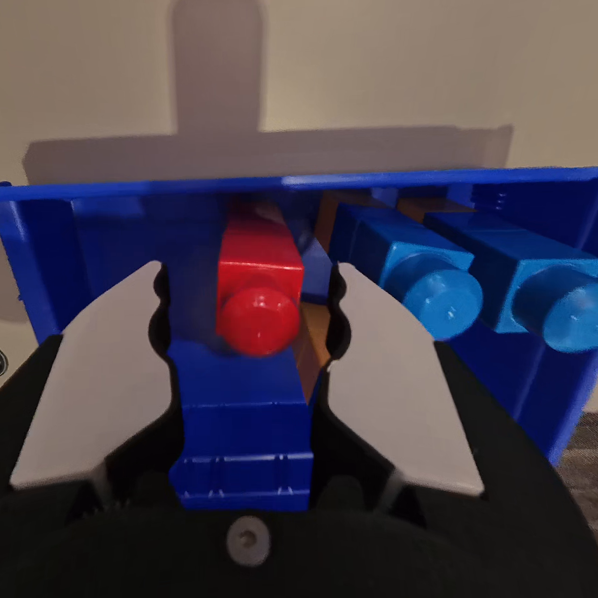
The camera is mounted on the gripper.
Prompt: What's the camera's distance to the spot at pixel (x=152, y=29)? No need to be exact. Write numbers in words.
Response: Eighteen centimetres

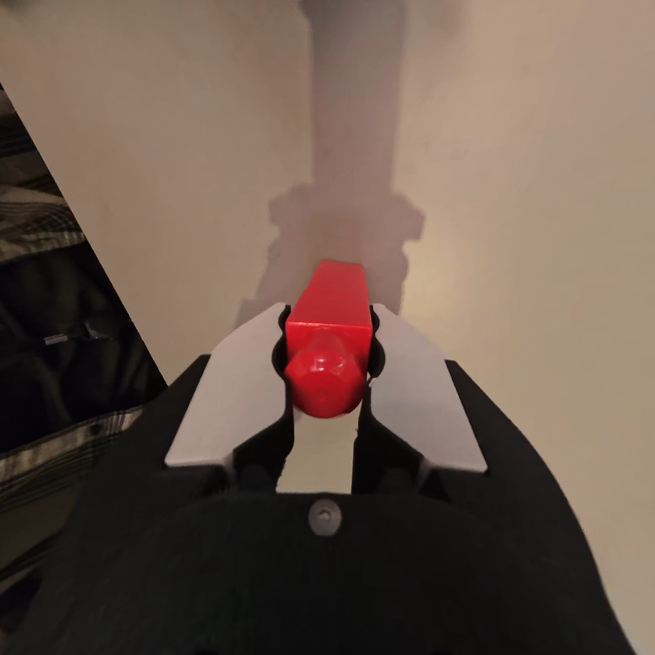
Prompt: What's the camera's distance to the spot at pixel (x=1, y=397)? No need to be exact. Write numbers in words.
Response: Twenty-four centimetres

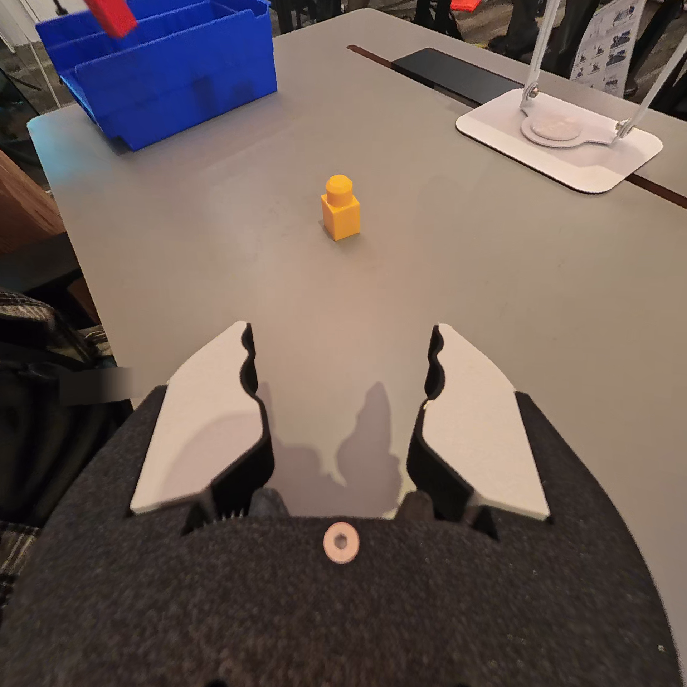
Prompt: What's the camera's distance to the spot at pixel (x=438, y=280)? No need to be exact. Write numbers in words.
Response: Twenty-nine centimetres

